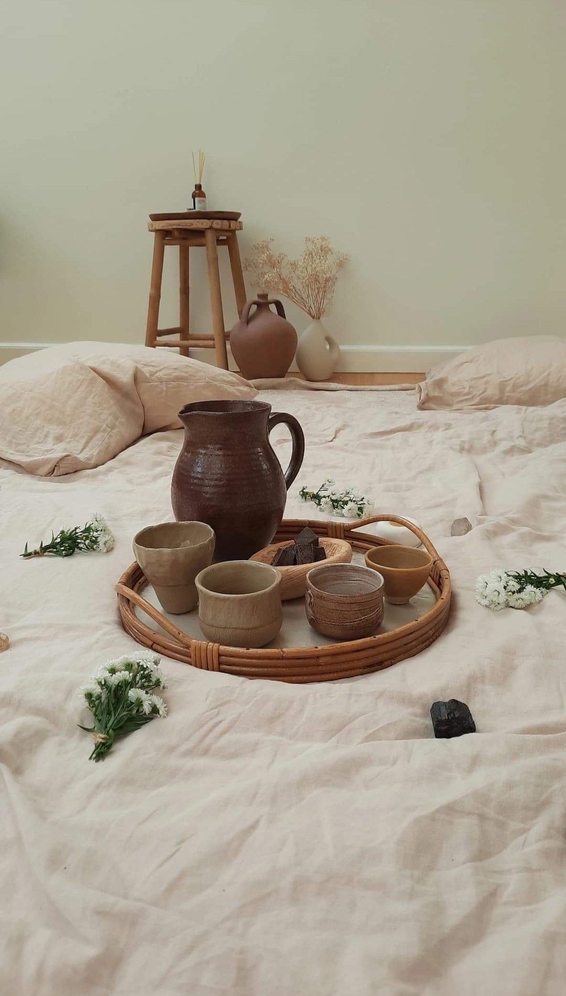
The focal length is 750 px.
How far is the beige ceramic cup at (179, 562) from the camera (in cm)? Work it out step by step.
Edges: (174, 521), (174, 615)
Physical size ≈ 10.6 cm
Apparent size = 615 − 521 = 94 px
Distance = focal length × physical size / apparent size = 750 × 10.6 / 94 = 84.6 cm
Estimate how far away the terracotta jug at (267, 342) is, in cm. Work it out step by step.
Edges: (262, 293), (262, 379)
Physical size ≈ 35.4 cm
Apparent size = 379 − 293 = 86 px
Distance = focal length × physical size / apparent size = 750 × 35.4 / 86 = 308.7 cm
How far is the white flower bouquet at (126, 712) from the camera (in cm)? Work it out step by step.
Edges: (80, 728), (160, 672)
Physical size ≈ 9.7 cm
Apparent size = √((160 − 80)² + (728 − 672)²) = 98 px
Distance = focal length × physical size / apparent size = 750 × 9.7 / 98 = 74.2 cm
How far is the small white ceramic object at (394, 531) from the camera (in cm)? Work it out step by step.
Edges: (356, 531), (420, 544)
Physical size ≈ 10.1 cm
Apparent size = √((420 − 356)² + (544 − 531)²) = 65 px
Distance = focal length × physical size / apparent size = 750 × 10.1 / 65 = 116.5 cm
